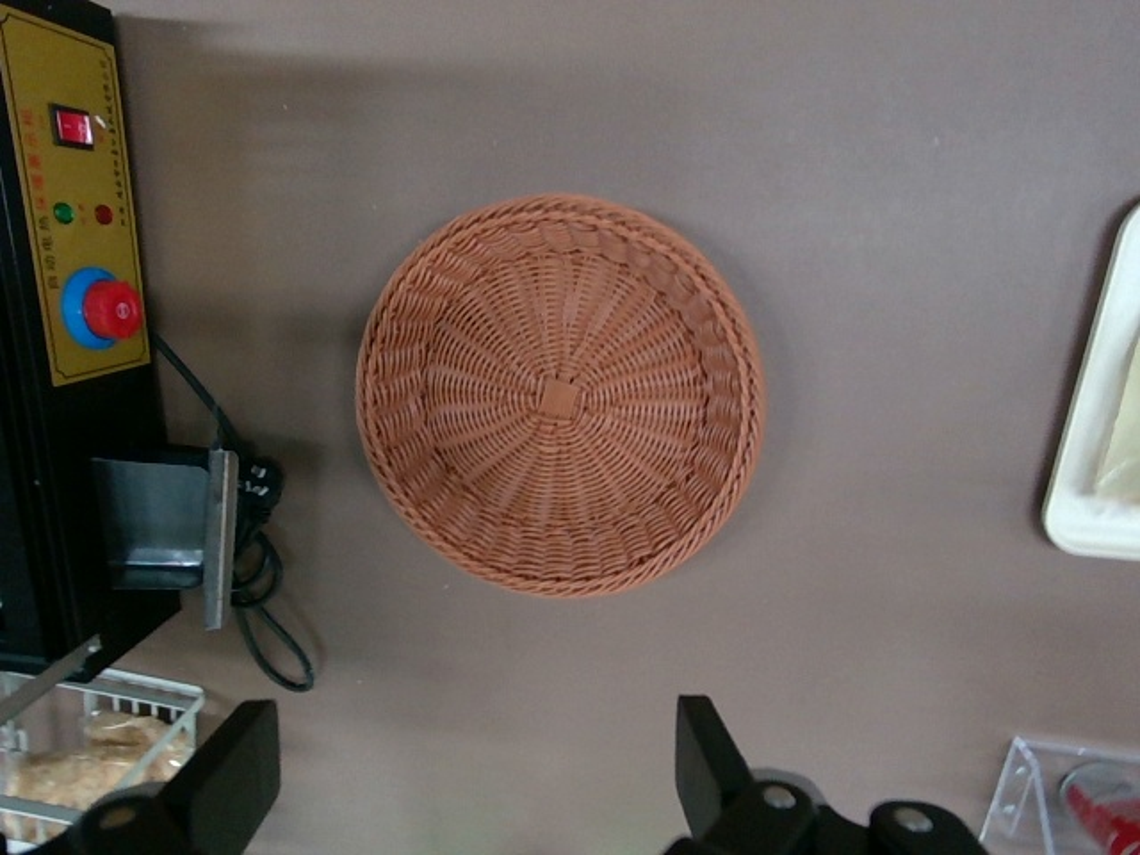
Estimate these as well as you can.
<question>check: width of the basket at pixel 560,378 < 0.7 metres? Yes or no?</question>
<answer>yes</answer>
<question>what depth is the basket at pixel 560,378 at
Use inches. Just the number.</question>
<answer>20.8</answer>
